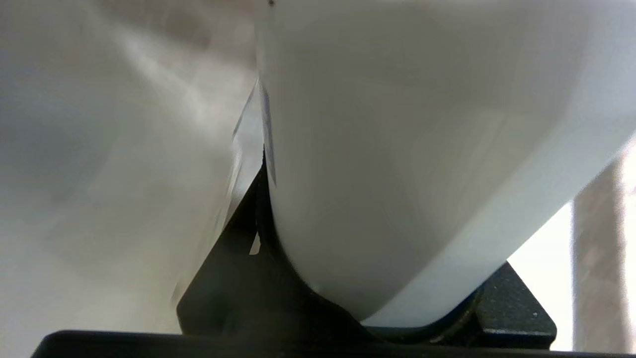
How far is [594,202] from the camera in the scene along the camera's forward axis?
0.266m

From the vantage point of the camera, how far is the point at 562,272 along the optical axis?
25.9cm

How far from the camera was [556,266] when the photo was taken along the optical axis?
0.261 meters

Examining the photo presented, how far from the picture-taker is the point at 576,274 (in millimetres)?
259
